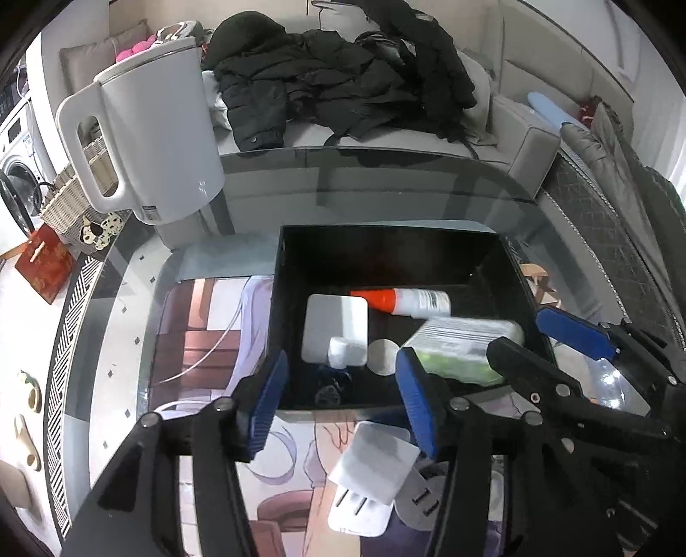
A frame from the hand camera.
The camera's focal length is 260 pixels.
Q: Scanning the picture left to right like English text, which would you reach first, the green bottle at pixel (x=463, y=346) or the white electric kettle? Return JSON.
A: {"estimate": "the white electric kettle"}
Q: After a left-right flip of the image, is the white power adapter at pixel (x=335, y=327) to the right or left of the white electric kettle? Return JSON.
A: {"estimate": "left"}
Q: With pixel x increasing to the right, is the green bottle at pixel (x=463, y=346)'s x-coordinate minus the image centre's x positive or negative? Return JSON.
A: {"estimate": "positive"}
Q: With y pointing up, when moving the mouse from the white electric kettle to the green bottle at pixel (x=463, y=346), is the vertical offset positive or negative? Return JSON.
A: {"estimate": "negative"}
